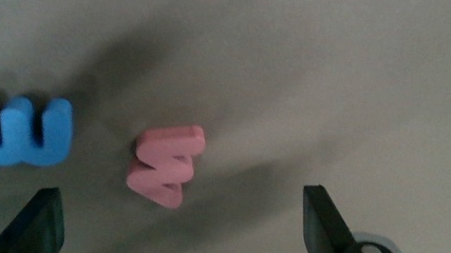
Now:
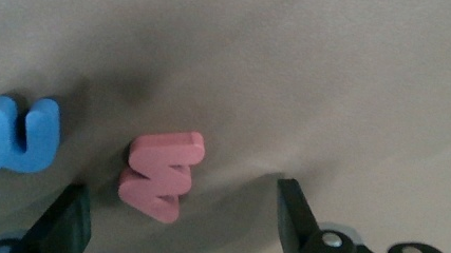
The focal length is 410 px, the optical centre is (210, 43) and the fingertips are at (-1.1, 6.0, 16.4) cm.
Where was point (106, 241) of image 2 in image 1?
[115, 227]
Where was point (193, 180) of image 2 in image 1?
[195, 169]
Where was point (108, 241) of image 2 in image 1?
[117, 227]
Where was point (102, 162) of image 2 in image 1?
[112, 154]
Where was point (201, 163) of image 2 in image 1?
[202, 153]
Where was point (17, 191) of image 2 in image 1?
[33, 182]
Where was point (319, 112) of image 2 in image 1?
[313, 100]
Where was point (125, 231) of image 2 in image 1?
[133, 216]
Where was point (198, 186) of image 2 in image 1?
[200, 172]
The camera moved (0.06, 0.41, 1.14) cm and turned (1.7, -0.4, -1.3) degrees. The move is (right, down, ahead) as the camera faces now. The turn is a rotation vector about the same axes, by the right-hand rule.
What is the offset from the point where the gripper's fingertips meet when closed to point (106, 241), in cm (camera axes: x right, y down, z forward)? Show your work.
In image 1: (115, 227)
Lens distortion: small
With the camera's turn undone = (115, 227) rotated by (-1.7, 0.4, 1.3) degrees = (112, 239)
Parallax in x = 112 − 106 = 6 px, too small to triangulate
Depth by eye ≈ 15.8 cm
Right of the camera = (x − centre x) × depth / focal length = (106 − 210) × 15.8 / 410 = -4.0 cm
Down from the camera = (y − centre y) × depth / focal length = (241 − 43) × 15.8 / 410 = 7.6 cm
Offset = (right, down, depth) − fingertips = (-4.0, 7.6, 15.8) − (-1.1, 6.0, 16.4) = (-2.9, 1.6, -0.6) cm
Between the fingers? maybe
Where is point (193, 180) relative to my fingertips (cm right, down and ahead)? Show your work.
In image 1: (195, 169)
Lens distortion: small
With the camera's turn undone = (195, 169) rotated by (-1.7, 0.4, 1.3) degrees = (195, 182)
Parallax in x = 195 − 193 = 2 px, too small to triangulate
Depth by eye ≈ 15.1 cm
Right of the camera = (x − centre x) × depth / focal length = (193 − 210) × 15.1 / 410 = -0.6 cm
Down from the camera = (y − centre y) × depth / focal length = (180 − 43) × 15.1 / 410 = 5.0 cm
Offset = (right, down, depth) − fingertips = (-0.6, 5.0, 15.1) − (-1.1, 6.0, 16.4) = (0.5, -1.0, -1.3) cm
Between the fingers? maybe
